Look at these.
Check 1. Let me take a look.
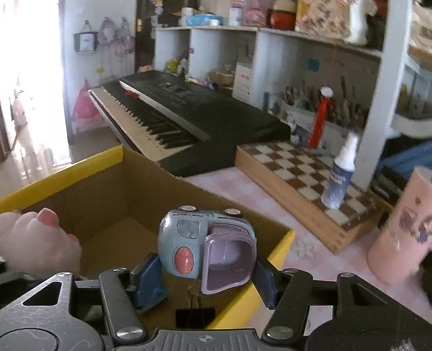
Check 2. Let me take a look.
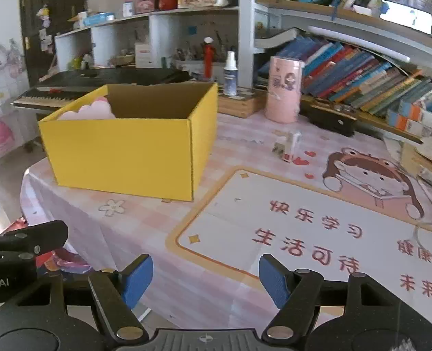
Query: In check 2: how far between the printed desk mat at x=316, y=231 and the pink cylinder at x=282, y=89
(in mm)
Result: 389mm
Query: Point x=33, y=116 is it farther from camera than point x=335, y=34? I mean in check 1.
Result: Yes
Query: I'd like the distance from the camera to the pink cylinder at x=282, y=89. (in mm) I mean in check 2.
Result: 577mm
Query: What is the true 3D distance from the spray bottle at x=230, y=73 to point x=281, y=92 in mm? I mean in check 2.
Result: 135mm
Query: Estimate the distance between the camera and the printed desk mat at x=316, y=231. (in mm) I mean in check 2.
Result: 306mm
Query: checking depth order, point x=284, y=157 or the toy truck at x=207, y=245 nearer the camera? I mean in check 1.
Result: The toy truck at x=207, y=245
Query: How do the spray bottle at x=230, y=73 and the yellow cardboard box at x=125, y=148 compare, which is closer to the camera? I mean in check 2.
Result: The yellow cardboard box
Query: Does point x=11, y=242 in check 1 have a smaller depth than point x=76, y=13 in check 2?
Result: Yes
